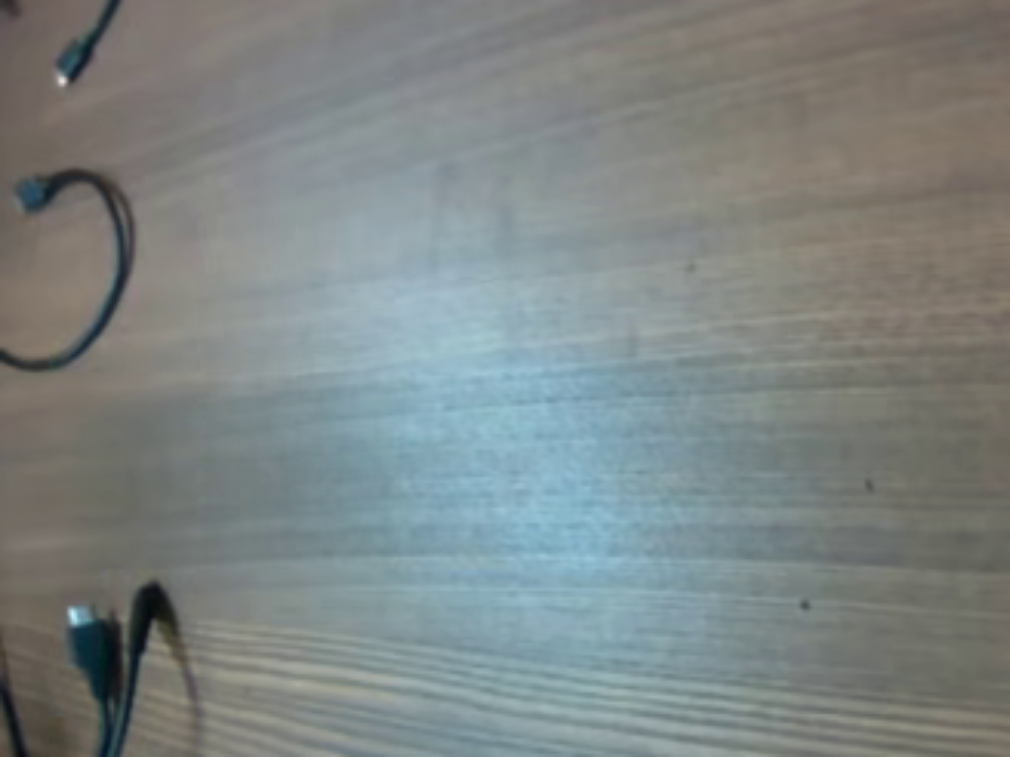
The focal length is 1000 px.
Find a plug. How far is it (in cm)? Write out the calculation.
Position in the image: (87, 629)
Edges: (95, 610), (95, 696)
Span in the image = 696 - 610 = 86 px
True span: about 4.7 cm
Distance = focal length * true span / span in the image = 1000 * 4.7 / 86 = 54.7 cm
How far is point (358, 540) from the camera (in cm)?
46.4
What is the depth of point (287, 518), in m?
0.48
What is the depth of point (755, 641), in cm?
37.0
